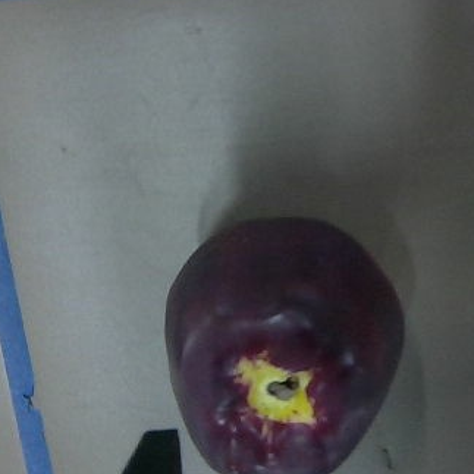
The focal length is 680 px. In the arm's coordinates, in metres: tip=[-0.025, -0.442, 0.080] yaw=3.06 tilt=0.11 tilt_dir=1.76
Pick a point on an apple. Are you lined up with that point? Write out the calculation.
Apple: pixel (283, 323)
Where the gripper would land: (372, 378)
Error right in the picture ≈ -0.024 m
Error up in the picture ≈ 0.019 m
Picture right, in the arm's axes = (cos(yaw), sin(yaw)) = (cos(3.06), sin(3.06)) = (-0.997, 0.082)
Picture up, in the arm's axes = (-sin(yaw), cos(yaw)) = (-0.082, -0.997)
Move = error right × picture right + error up × picture up = -0.024 × (-0.997, 0.082) + 0.019 × (-0.082, -0.997) = (0.022, -0.021) m
Goal = tip + move = (-0.025, -0.442) + (0.022, -0.021) = (-0.003, -0.463) m
Distance to move = √(0.022² + (-0.021)²) = 0.030 m
Lined up (within 0.02 m)? 0.030 ≥ 0.02, so no
